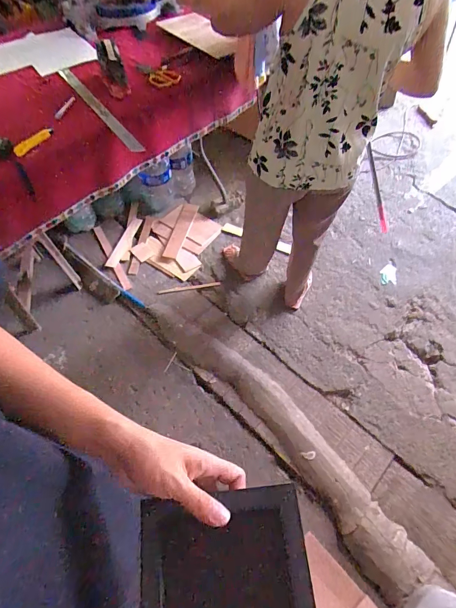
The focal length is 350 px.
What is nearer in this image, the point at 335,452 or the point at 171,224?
the point at 335,452

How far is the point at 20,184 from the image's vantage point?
1.12m

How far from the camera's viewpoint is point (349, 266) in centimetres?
181.5

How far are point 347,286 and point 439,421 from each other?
69.7 cm

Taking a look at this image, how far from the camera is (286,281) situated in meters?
1.64

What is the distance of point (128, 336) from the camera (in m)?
1.57

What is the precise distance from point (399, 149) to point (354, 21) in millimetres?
1874

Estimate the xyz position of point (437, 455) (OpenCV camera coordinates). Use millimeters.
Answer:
(770, 558, 1297)

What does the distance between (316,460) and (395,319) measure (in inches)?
29.63

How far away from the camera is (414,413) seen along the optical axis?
137.0 cm

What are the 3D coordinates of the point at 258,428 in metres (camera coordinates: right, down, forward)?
(0.115, 0.471, 1.337)

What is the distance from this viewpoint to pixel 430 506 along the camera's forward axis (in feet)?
3.99

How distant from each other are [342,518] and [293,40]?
1.39 m

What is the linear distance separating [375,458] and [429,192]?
1.60 metres

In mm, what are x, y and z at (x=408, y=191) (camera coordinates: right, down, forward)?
(1071, -665, 2094)

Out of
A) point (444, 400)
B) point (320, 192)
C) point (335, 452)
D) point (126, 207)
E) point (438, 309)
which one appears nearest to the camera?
point (320, 192)

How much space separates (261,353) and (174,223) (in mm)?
832

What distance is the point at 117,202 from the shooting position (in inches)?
71.42

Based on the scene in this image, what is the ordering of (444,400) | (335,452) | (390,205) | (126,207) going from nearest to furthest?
(335,452) < (444,400) < (126,207) < (390,205)

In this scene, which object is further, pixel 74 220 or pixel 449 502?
pixel 74 220

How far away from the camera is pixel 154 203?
181.9 centimetres

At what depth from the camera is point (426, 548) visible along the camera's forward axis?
1.14 metres

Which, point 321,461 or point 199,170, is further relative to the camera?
point 199,170
